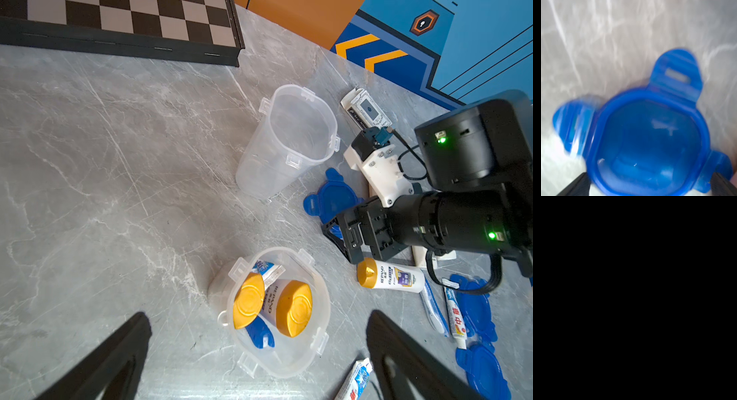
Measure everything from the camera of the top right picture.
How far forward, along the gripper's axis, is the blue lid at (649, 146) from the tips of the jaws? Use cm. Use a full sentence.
The gripper's remaining advance to be level with the blue lid at (649, 146) is 0.6 cm.
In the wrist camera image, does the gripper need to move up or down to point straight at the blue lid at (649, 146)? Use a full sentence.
Pointing the TCP at the blue lid at (649, 146) means moving it in the image up.
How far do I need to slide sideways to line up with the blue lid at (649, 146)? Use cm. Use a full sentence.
Measured sideways from the fingers, the position of the blue lid at (649, 146) is 0.1 cm left.
